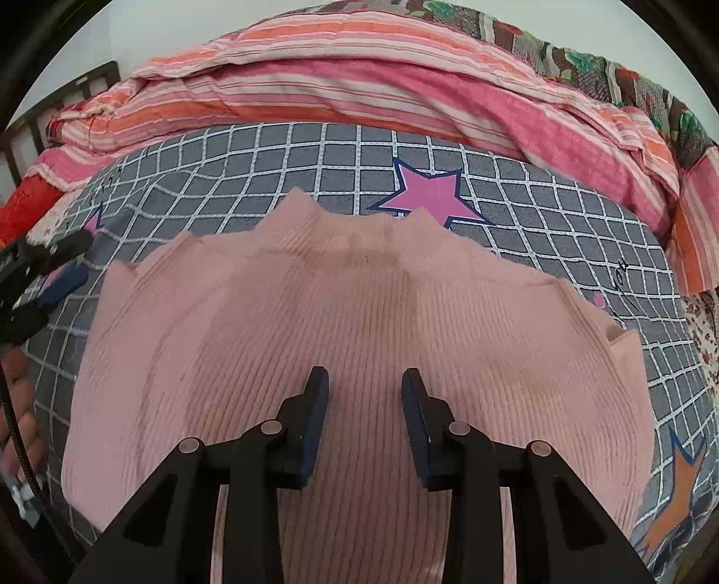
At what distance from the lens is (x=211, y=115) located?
324 millimetres

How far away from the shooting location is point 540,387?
4.65 inches

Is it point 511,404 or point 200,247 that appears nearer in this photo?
point 511,404

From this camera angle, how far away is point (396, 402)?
116mm

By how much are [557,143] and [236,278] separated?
42.3cm

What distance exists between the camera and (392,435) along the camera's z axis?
104mm

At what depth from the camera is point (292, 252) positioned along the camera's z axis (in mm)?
189

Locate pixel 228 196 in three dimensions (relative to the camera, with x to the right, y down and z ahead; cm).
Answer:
(-15.2, -12.2, 26.5)

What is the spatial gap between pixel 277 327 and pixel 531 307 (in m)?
0.161

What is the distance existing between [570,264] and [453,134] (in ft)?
0.747

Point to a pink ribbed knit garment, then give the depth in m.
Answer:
[360, 315], 0.152 m

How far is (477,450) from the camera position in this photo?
2.61 inches

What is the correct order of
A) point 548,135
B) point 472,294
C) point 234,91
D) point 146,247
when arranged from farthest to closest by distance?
point 234,91 > point 548,135 > point 146,247 > point 472,294

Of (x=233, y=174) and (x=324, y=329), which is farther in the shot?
(x=233, y=174)

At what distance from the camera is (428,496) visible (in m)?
0.085

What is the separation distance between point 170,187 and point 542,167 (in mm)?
488

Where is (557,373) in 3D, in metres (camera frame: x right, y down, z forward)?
(0.107, 0.038, 0.123)

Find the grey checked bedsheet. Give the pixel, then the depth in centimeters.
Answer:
[315, 153], 28.4 centimeters

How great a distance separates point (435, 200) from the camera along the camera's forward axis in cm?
26.8
